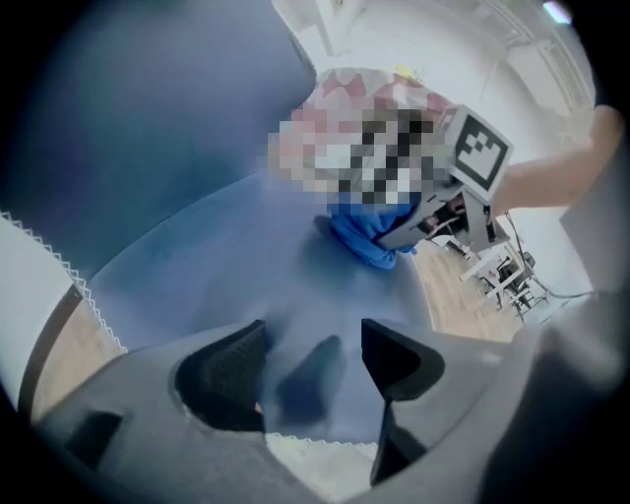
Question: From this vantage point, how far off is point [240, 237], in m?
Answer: 0.151 m

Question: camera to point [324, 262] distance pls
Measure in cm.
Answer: 17.3 cm

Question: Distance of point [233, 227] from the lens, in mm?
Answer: 157 mm

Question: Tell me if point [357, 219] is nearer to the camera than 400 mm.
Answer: yes

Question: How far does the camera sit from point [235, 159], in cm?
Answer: 20.3 cm

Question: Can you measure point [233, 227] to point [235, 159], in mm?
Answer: 134 mm

